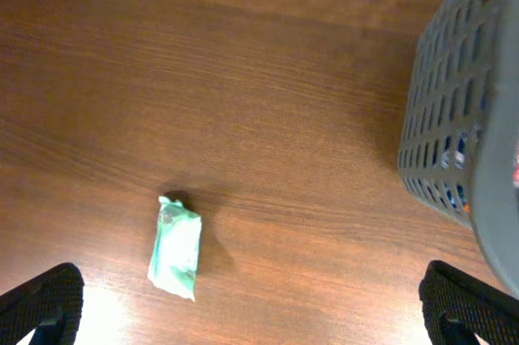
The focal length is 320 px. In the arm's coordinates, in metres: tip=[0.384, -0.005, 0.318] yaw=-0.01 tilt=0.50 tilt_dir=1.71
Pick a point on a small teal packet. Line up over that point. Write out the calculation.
Small teal packet: at (175, 254)
Where the gripper would land: (283, 201)
Gap right in the picture ≈ -0.131 m
Gap up in the picture ≈ -0.064 m
Picture right, in the arm's axes = (cos(yaw), sin(yaw)) = (cos(-0.01), sin(-0.01)) = (1.000, -0.010)
Picture up, in the arm's axes = (-sin(yaw), cos(yaw)) = (0.010, 1.000)
Move = gap right · picture right + gap up · picture up = -0.131 · (1.000, -0.010) + (-0.064) · (0.010, 1.000) = (-0.132, -0.063) m
New position = tip + move = (0.384, -0.005) + (-0.132, -0.063) = (0.252, -0.068) m
Distance to move = √((-0.132)² + (-0.063)²) = 0.146 m
Already lined up (within 0.02 m)? 0.146 ≥ 0.02, so no
